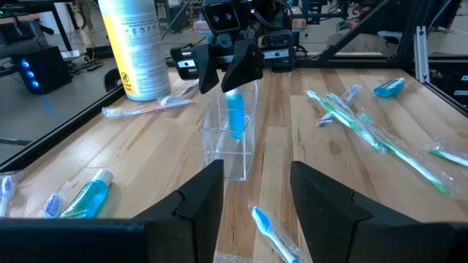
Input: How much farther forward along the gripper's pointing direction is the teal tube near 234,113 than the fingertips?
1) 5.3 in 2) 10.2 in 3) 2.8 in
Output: 2) 10.2 in
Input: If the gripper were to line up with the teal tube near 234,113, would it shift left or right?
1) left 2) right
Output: 1) left
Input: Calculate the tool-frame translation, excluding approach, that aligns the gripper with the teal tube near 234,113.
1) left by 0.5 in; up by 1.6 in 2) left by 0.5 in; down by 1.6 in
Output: 2) left by 0.5 in; down by 1.6 in
